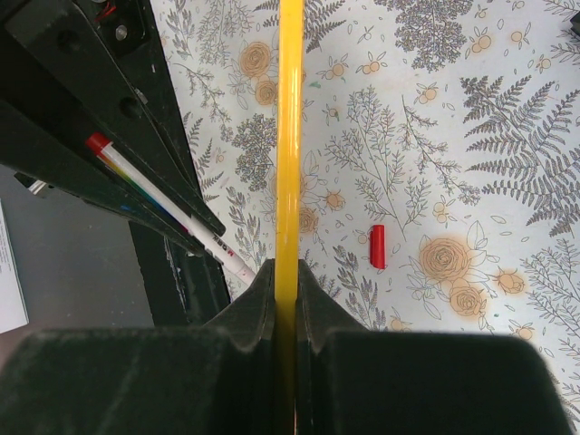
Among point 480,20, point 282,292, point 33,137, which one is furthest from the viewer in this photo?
point 480,20

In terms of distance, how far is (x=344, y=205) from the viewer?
36.0 cm

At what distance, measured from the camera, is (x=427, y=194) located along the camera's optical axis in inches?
13.00

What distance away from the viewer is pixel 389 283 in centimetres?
34.5

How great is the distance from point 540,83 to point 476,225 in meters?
0.128

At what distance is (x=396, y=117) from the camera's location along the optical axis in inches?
13.36

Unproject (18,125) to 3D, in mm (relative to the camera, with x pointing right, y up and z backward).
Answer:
(-99, 35, -128)

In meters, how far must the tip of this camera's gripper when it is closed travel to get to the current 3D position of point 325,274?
0.226

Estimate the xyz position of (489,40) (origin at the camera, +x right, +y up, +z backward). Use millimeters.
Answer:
(175, 159, -308)

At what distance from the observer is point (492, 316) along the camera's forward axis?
0.312m

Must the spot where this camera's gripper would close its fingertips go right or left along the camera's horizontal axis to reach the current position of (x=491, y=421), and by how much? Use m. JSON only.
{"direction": "right", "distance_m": 0.018}

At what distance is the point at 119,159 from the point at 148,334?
15.5cm

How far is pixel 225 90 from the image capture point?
0.411 metres

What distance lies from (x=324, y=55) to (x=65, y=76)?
28.8cm

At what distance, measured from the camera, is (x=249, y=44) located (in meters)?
0.398

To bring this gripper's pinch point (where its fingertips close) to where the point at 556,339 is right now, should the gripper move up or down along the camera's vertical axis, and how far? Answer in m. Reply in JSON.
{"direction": "down", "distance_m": 0.079}

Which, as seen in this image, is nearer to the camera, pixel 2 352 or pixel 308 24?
pixel 308 24

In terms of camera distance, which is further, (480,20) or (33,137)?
(480,20)

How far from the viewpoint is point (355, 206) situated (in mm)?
356

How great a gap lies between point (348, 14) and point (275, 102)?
11.3cm

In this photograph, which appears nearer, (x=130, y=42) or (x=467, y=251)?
(x=467, y=251)

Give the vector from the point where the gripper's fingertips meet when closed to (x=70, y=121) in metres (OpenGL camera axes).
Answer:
(-0.098, 0.064, -0.009)

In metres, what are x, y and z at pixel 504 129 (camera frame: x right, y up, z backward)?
(0.185, 0.080, -0.305)

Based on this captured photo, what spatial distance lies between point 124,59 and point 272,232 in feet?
1.036

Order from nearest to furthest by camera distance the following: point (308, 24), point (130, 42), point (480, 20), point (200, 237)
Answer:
point (200, 237), point (480, 20), point (308, 24), point (130, 42)

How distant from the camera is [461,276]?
0.320m

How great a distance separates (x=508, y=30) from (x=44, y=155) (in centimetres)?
35.6
